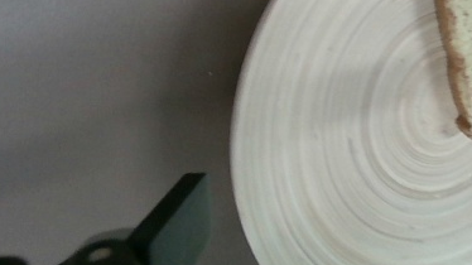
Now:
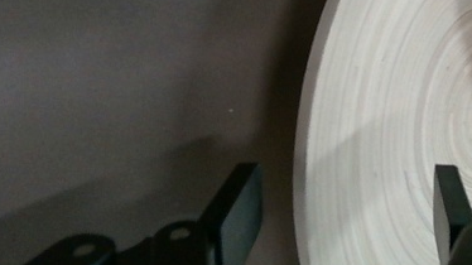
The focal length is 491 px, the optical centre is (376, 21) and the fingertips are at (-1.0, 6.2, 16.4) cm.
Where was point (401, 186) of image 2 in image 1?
[344, 149]
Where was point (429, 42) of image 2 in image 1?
[383, 37]
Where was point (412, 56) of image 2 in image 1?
[362, 48]
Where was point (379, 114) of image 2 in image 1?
[322, 92]
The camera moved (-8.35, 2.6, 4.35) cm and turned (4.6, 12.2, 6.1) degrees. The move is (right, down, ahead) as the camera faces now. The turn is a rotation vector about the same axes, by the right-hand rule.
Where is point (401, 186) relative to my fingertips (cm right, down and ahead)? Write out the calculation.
In image 1: (344, 149)
Lens distortion: small
With the camera's turn undone = (344, 149) rotated by (-4.6, -12.2, -6.1) degrees = (251, 206)
Disparity in x = 251 - 401 = -150 px
Pixels from centre = 251 - 376 = -125 px
Depth = (focal length · move right - pixels from centre · move ahead) / disparity = (491 · (-8.35) - (-125) · 4.35) / (-150) = (-4099.85 - (-543.75)) / (-150) = -3556.1 / (-150) = 23.7 cm
Right of the camera = (x - centre x) · depth / focal length = (401 - 376) · 23.7 / 491 = 1.2 cm
Down from the camera = (y - centre y) · depth / focal length = (186 - 21) · 23.7 / 491 = 8.0 cm
Offset = (right, down, depth) - fingertips = (1.2, 8.0, 23.7) - (-1.0, 6.2, 16.4) = (2.2, 1.8, 7.3) cm
If I closed now, would that point be between the fingertips? no
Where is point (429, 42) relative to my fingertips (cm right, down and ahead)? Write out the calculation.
In image 1: (383, 37)
Lens distortion: small
With the camera's turn undone = (383, 37) rotated by (-4.6, -12.2, -6.1) degrees = (281, 82)
Disparity in x = 281 - 429 = -148 px
Pixels from centre = 281 - 376 = -95 px
Depth = (focal length · move right - pixels from centre · move ahead) / disparity = (491 · (-8.35) - (-95) · 4.35) / (-148) = (-4099.85 - (-413.25)) / (-148) = -3686.6 / (-148) = 24.9 cm
Right of the camera = (x - centre x) · depth / focal length = (429 - 376) · 24.9 / 491 = 2.7 cm
Down from the camera = (y - centre y) · depth / focal length = (42 - 21) · 24.9 / 491 = 1.1 cm
Offset = (right, down, depth) - fingertips = (2.7, 1.1, 24.9) - (-1.0, 6.2, 16.4) = (3.7, -5.1, 8.5) cm
If I closed now, would that point be between the fingertips? no
